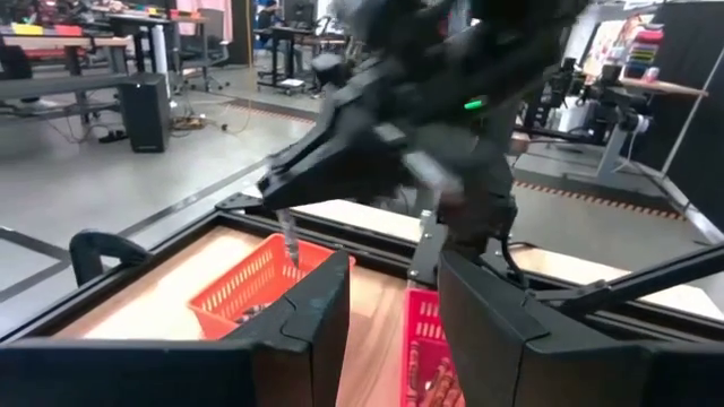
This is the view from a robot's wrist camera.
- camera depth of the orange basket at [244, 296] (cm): 41.4
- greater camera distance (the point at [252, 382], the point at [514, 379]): point at [514, 379]
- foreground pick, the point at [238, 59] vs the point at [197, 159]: point at [197, 159]
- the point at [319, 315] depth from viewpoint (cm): 6.5
